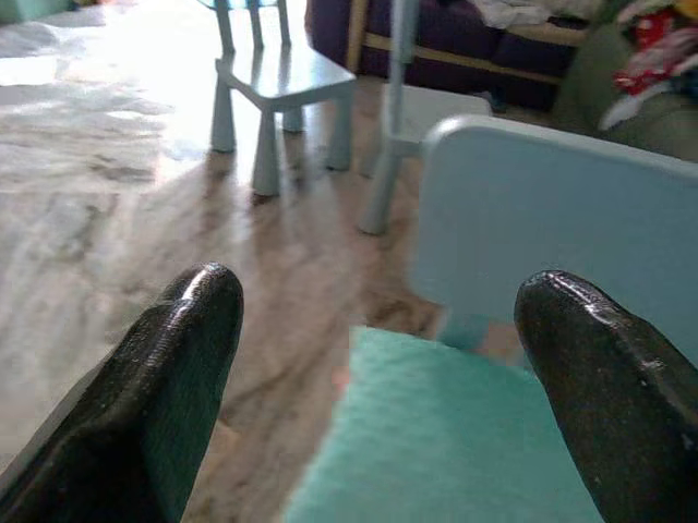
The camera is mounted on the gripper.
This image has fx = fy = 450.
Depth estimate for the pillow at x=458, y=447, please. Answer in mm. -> 364mm
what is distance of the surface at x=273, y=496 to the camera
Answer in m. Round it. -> 0.77m
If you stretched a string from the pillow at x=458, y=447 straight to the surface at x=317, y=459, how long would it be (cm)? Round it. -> 12cm
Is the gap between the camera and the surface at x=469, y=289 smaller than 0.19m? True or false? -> false
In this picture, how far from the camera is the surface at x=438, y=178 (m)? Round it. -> 0.38m
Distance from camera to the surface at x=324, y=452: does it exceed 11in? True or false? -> true
